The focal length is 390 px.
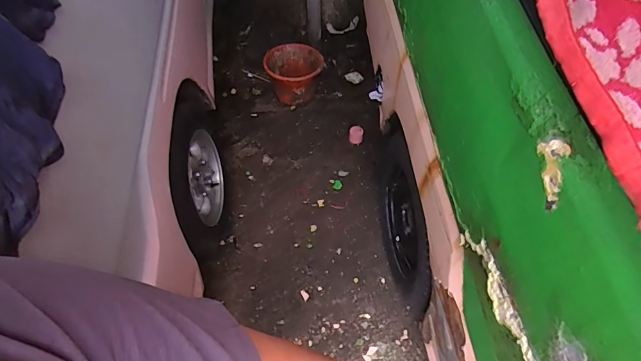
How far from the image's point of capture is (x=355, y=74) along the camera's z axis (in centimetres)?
185.3

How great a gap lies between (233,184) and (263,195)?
136 millimetres

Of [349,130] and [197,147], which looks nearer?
[197,147]

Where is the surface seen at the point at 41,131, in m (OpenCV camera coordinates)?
(-0.370, -0.066, 0.516)

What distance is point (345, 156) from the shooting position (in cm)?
164.8

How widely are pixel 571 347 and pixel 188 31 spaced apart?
1118 mm

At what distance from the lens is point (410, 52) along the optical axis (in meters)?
0.867

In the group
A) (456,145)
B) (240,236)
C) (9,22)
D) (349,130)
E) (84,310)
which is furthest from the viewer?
(349,130)

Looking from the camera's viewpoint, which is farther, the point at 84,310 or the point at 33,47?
the point at 33,47

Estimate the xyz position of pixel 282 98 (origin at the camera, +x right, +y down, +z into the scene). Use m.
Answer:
(-0.173, -0.373, 1.754)

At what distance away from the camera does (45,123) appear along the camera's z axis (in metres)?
0.528

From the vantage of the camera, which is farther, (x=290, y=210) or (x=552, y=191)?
(x=290, y=210)

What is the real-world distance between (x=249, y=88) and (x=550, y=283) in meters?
1.589

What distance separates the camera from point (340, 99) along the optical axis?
178.5 cm

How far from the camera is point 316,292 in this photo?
1.365 meters

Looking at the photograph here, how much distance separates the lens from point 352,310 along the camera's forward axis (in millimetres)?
1328

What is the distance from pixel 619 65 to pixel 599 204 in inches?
5.23

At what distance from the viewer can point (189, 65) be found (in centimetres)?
114.7

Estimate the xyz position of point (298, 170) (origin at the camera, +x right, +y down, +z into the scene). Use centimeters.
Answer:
(-9.2, -4.0, 160.5)

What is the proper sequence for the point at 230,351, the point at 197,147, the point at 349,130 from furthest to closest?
the point at 349,130, the point at 197,147, the point at 230,351

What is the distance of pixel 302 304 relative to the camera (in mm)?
1349

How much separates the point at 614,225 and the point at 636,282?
0.174 ft

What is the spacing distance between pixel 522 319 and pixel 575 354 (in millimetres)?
91
